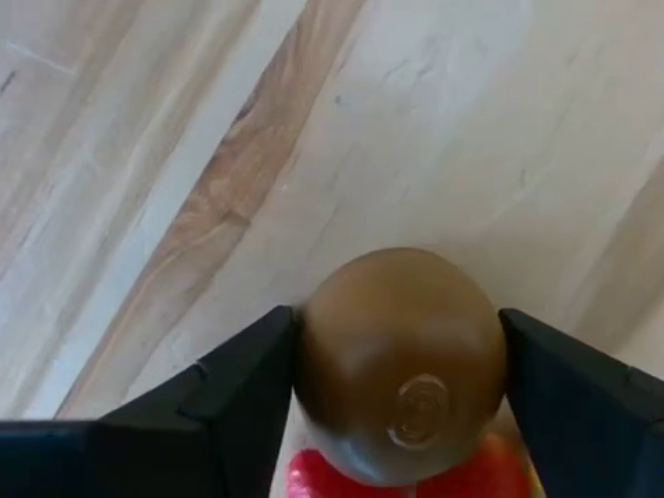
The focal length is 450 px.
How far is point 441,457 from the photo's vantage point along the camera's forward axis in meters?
0.087

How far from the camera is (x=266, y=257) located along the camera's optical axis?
0.106 meters

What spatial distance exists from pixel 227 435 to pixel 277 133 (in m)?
0.066

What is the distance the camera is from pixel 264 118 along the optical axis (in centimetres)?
10.2

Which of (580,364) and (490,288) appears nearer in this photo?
(580,364)

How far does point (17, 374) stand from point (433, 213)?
10.4 centimetres

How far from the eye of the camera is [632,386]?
0.208 ft

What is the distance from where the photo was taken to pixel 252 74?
0.101 meters

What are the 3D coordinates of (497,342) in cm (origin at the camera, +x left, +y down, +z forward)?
(-3.4, 1.9, 9.0)

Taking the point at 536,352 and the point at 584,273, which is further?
the point at 584,273

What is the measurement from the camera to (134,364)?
107mm

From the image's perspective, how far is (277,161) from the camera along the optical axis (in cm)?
10.4

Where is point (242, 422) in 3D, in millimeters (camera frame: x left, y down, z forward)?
(14, 26, 69)

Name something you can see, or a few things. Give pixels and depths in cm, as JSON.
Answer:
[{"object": "brown fruit", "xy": [400, 361], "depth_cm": 8.3}]

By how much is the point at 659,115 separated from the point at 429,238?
6.7 centimetres

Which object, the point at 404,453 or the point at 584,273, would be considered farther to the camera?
the point at 584,273

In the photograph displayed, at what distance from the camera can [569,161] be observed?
0.108 m

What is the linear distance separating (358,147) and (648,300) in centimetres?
8.7
